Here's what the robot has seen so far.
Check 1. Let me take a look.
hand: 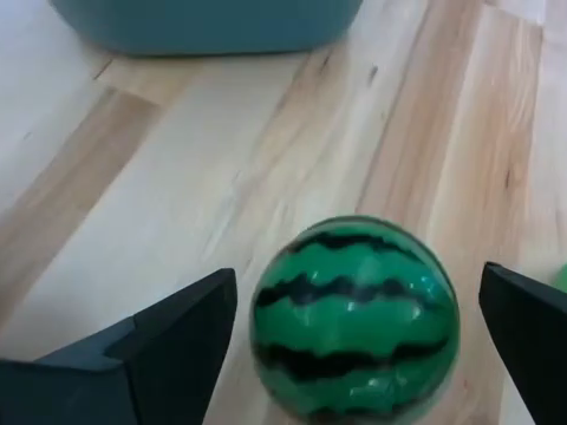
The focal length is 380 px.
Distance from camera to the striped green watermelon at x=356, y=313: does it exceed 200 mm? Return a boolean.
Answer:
false
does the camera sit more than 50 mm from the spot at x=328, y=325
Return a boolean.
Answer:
true
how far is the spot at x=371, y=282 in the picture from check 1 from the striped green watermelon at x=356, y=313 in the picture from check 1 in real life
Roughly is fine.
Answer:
My estimate is 8 mm.
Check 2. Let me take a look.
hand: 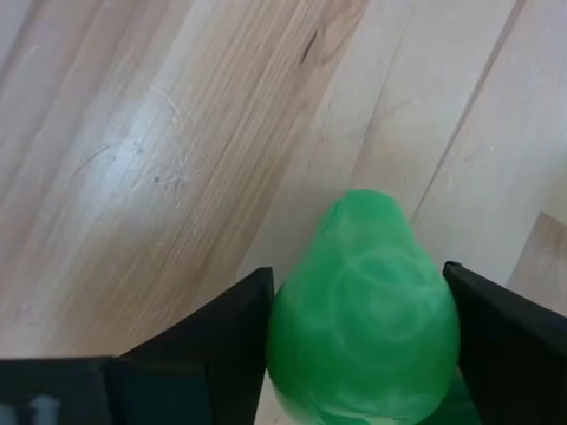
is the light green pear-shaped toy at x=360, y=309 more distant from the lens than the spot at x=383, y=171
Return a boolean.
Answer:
false
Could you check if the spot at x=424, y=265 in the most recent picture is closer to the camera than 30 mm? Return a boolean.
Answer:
false
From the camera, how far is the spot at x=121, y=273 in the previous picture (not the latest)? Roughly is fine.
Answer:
It's 149 mm away.
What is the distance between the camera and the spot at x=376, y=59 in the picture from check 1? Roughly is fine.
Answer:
Depth: 214 mm.
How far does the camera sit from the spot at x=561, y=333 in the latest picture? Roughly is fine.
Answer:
It's 60 mm away.
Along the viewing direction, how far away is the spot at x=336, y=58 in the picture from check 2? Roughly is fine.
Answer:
It's roughly 116 mm from the lens.
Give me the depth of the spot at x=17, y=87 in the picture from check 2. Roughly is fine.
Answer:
That's 106 mm.
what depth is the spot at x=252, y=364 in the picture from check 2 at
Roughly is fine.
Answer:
I'd say 83 mm.
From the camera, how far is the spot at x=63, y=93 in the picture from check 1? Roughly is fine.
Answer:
Roughly 185 mm.
